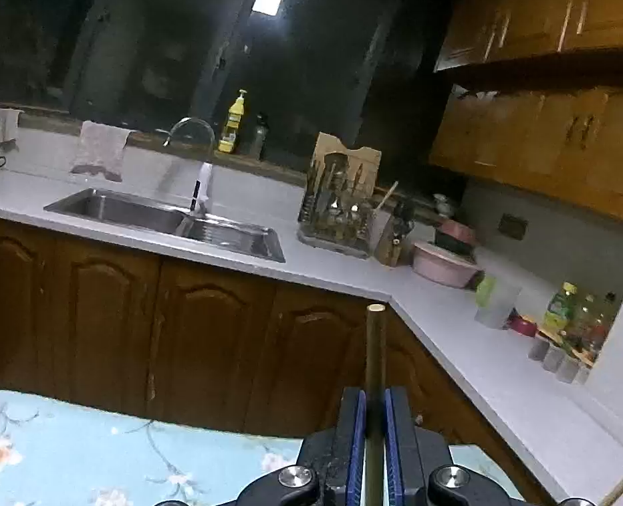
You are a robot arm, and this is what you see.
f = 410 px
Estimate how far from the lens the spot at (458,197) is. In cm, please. 197.9 cm
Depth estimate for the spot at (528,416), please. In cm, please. 70.8 cm
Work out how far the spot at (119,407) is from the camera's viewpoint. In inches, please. 49.1 in
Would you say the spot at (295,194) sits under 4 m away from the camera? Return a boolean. true
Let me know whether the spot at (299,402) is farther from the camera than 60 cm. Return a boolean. true
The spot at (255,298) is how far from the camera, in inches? 48.3 in
